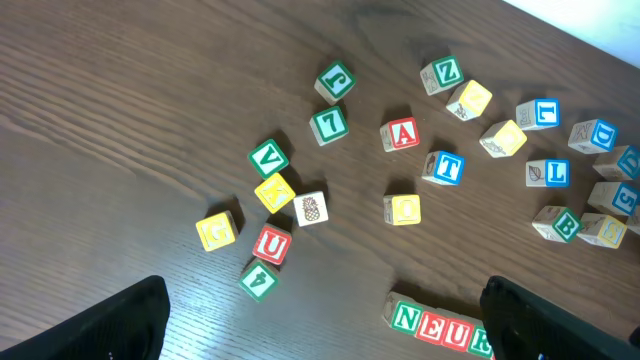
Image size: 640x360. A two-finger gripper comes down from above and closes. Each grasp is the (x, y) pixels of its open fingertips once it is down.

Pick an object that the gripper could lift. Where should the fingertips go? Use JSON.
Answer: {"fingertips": [[368, 143], [422, 129]]}

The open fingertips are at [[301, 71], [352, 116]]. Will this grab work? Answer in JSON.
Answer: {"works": false, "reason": "blocked"}

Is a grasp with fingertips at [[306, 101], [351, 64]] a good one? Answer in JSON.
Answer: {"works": true}

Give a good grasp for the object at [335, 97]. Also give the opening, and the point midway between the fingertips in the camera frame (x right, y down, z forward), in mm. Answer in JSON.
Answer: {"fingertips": [[303, 65], [360, 109]], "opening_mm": 78, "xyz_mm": [11, -101, 354]}

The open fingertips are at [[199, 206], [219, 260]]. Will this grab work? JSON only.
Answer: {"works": true}

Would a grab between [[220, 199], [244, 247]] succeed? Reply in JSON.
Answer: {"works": true}

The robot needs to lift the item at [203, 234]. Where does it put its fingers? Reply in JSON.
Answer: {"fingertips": [[195, 238], [246, 218]]}

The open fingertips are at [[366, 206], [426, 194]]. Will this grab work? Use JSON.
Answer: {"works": true}

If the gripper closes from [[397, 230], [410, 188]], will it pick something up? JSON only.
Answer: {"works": true}

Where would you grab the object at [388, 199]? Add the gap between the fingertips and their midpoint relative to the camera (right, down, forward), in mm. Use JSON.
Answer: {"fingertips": [[369, 211], [424, 203]], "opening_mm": 64, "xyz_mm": [83, 30, 360]}

